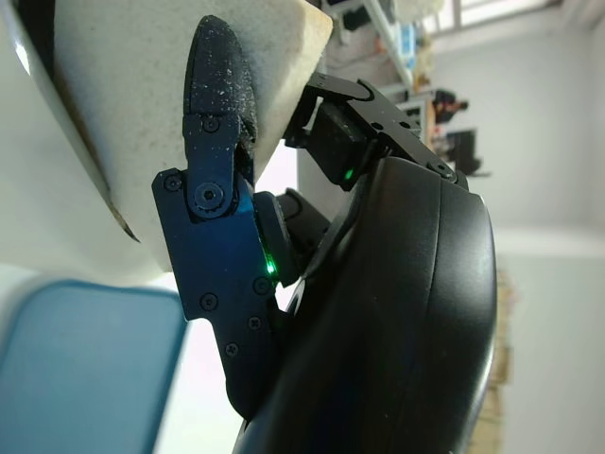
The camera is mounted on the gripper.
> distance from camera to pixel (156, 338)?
15.9 in
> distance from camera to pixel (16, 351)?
10.8 in
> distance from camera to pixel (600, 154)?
95.3 in
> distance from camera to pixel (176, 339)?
16.9 in
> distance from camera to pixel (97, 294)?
13.6 in
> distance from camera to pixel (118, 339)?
14.3 in
